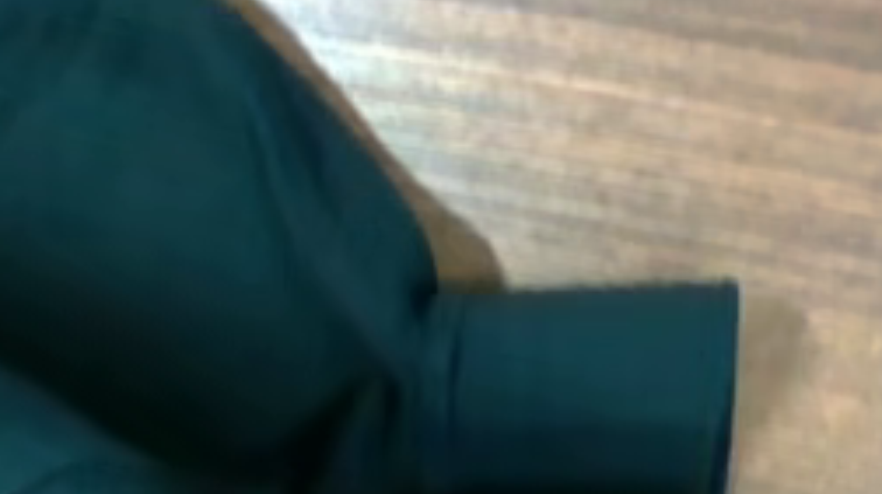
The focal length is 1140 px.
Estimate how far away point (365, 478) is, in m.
0.270
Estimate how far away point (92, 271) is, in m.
0.285
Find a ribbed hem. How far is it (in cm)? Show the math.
Position in the image: (579, 373)
Opposite edges: (424, 385), (731, 401)
Apparent size = √((731 − 424)² + (401 − 385)²) = 307 px
Physical size ≈ 6.8 cm
Distance = focal length × physical size / apparent size = 1140 × 6.8 / 307 = 25.3 cm
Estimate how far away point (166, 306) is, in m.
0.280
